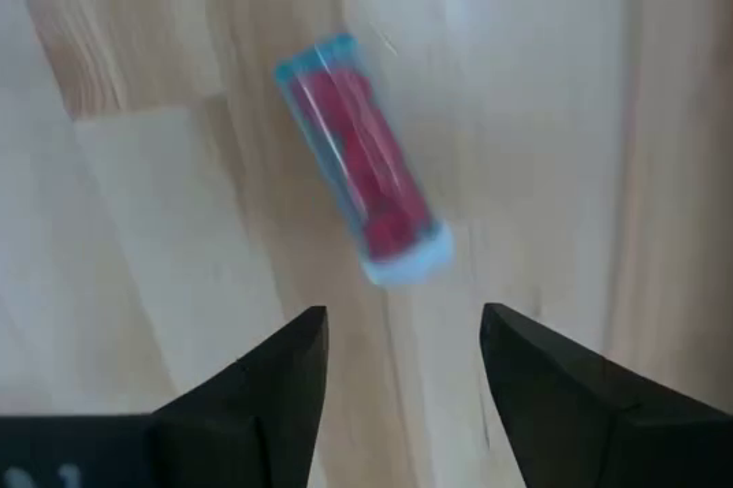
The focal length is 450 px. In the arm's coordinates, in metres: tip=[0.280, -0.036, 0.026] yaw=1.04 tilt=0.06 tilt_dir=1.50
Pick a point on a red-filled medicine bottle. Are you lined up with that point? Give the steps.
Red-filled medicine bottle: at (361, 156)
Spot straight below the gripper: (392, 275)
Offset right in the image ~ -0.010 m
Offset up in the image ~ 0.037 m
Image right, in the arm's axes = (cos(yaw), sin(yaw)) = (cos(1.04), sin(1.04)) = (0.506, 0.862)
Image up, in the arm's axes = (-sin(yaw), cos(yaw)) = (-0.862, 0.506)
Move = offset right * image right + offset up * image up = -0.010 * (0.506, 0.862) + 0.037 * (-0.862, 0.506) = (-0.037, 0.010) m
New position = tip + move = (0.280, -0.036) + (-0.037, 0.010) = (0.243, -0.026) m
Length of the move = sqrt((-0.037)**2 + 0.010**2) = 0.038 m
Lined up (within 0.02 m)? 0.038 >= 0.02, so no
